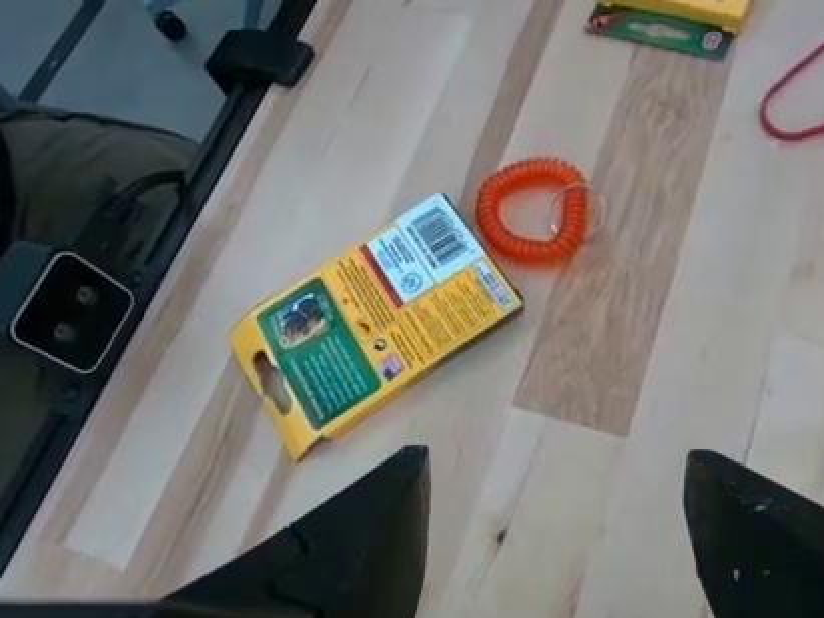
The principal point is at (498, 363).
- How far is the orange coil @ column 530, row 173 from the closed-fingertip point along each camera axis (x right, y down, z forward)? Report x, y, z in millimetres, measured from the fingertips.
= 4, -103, 183
